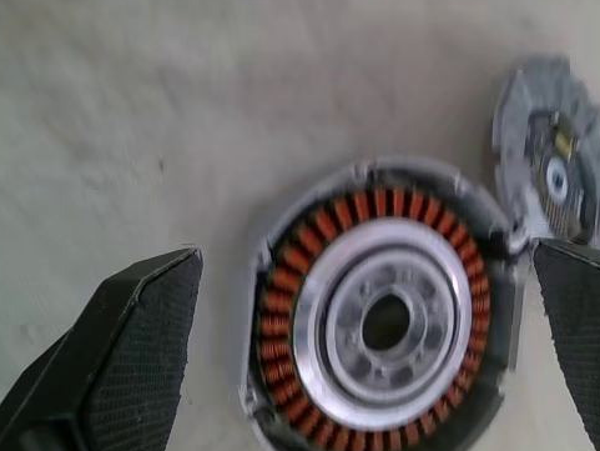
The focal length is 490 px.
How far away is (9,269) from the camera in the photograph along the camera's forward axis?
0.123 meters

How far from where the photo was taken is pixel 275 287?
5.37 inches

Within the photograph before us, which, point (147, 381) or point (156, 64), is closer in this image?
point (147, 381)

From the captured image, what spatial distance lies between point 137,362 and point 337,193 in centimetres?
8.5

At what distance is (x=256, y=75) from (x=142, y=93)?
0.109ft

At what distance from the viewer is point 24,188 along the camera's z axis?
124mm

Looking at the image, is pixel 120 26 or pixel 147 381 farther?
pixel 120 26

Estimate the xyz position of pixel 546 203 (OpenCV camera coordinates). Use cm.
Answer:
(9.4, -0.9, 18.2)

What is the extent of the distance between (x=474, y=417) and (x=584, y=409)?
0.088 metres

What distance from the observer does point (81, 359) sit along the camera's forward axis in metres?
0.063

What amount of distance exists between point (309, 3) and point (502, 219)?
3.71 inches

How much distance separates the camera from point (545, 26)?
20.3cm

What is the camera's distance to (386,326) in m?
0.152

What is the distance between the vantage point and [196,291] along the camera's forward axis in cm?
9.9

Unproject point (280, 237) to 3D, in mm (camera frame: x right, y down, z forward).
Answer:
(-5, 3, 139)

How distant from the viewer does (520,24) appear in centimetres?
19.7

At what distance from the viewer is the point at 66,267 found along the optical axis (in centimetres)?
12.8

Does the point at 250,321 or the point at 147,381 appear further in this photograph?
the point at 250,321

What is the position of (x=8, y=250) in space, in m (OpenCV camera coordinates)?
(-0.071, 0.006, 0.123)

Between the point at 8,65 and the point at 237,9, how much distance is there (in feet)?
0.205

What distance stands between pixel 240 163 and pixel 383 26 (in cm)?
7.3
